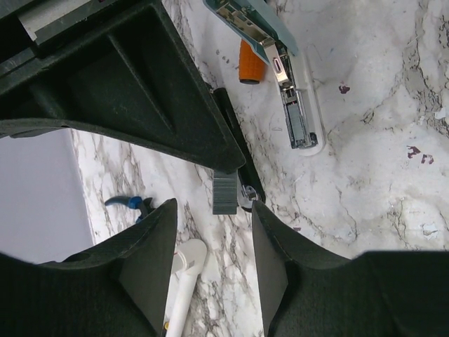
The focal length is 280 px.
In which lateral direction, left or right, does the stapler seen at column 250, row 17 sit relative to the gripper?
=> Right
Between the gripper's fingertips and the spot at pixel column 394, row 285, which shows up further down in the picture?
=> The spot at pixel column 394, row 285
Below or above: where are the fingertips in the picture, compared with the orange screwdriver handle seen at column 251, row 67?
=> Below
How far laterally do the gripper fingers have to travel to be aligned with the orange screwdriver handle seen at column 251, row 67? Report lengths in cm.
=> Right: 3.2 cm
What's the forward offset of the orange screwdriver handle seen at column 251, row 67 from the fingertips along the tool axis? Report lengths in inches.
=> 6.9 in
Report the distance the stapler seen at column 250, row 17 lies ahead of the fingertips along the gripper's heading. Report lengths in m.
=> 0.141 m
